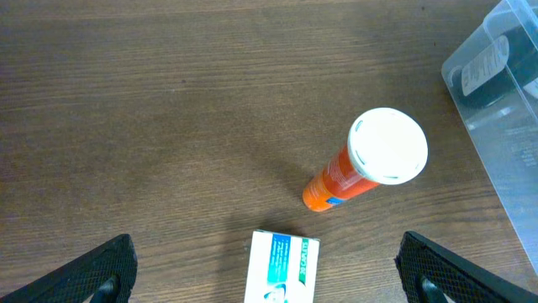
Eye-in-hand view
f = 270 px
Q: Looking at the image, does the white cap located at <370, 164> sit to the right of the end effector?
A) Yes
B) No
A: A) Yes
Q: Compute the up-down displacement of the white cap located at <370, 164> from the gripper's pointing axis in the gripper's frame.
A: 1.8 centimetres up
